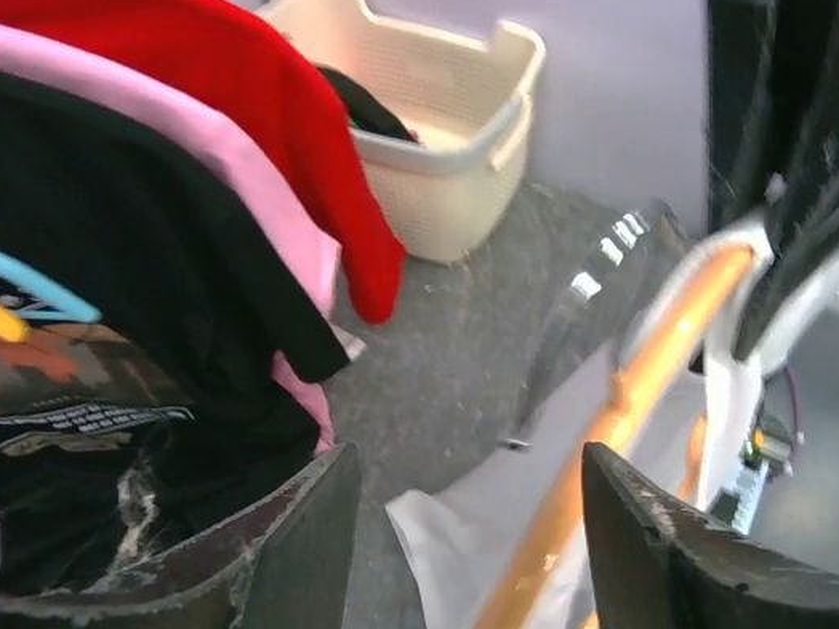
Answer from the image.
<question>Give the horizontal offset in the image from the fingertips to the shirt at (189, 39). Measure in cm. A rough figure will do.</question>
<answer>Left by 19 cm.</answer>
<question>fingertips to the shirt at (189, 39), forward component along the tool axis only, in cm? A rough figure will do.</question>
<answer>About 36 cm.</answer>
